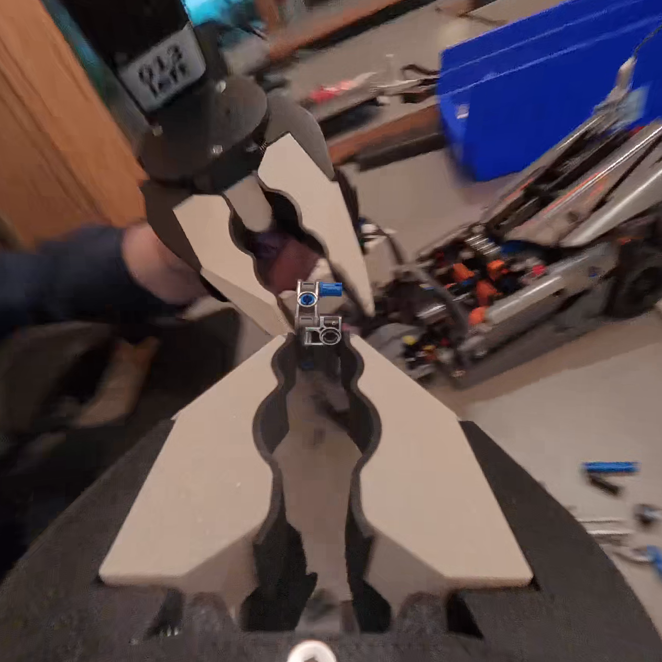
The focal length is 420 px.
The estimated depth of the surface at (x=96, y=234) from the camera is 38.2 centimeters.
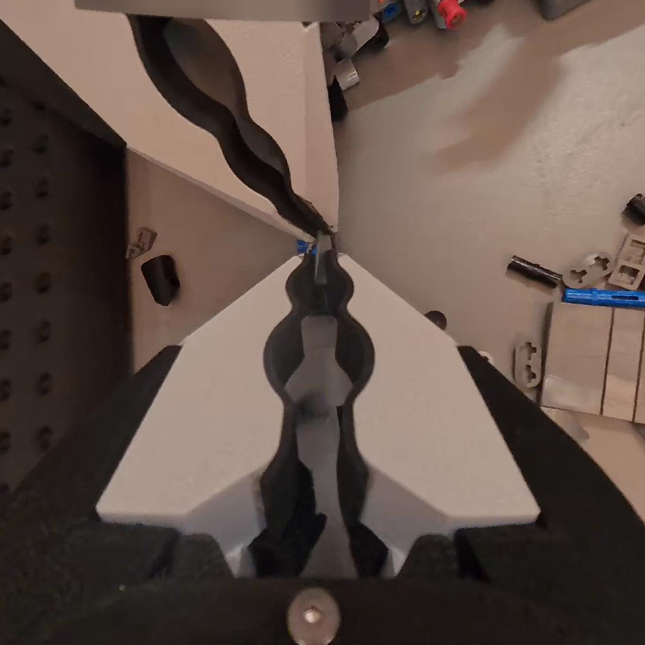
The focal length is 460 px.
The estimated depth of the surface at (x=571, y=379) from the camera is 13.7 centimeters.
